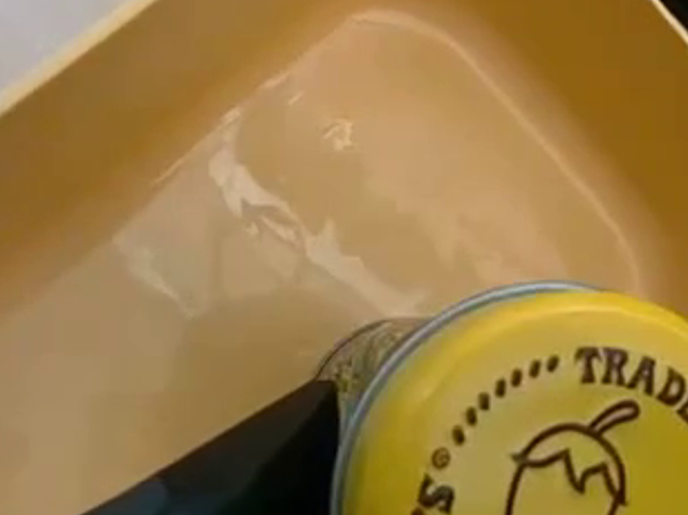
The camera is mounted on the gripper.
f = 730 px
[INFO] camera range to the surface at (653, 225): 175 millimeters
[INFO] sensor-to-surface at (541, 88) distance: 179 millimeters
[INFO] distance from camera to the surface at (357, 220): 180 millimeters
[INFO] the surface at (586, 489) distance to camera: 71 millimeters
[INFO] the surface at (209, 157) z-depth: 179 millimeters
